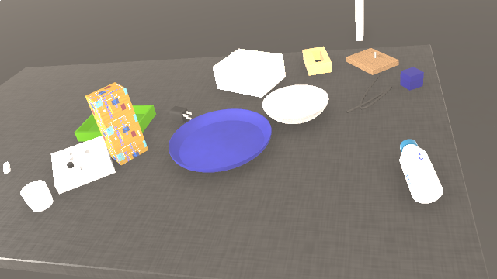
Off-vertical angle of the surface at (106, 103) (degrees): 1
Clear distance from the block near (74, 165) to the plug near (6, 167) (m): 0.103
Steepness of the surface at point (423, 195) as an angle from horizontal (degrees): 90
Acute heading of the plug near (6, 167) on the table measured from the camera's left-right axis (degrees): 62
